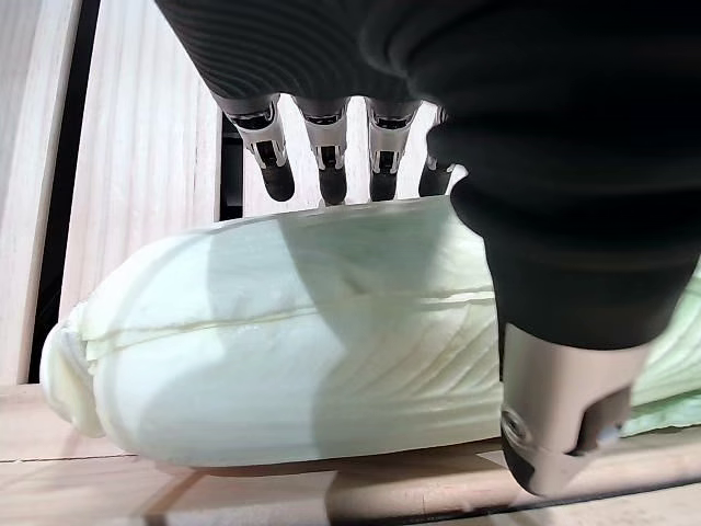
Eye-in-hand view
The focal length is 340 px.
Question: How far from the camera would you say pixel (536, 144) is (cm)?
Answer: ~4 cm

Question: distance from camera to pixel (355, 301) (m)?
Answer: ~0.10 m

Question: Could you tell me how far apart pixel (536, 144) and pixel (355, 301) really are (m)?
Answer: ~0.06 m

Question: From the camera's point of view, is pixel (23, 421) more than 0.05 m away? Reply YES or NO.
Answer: YES

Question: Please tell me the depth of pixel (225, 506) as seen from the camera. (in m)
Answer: ~0.09 m

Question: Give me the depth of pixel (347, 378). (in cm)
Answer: ~9 cm

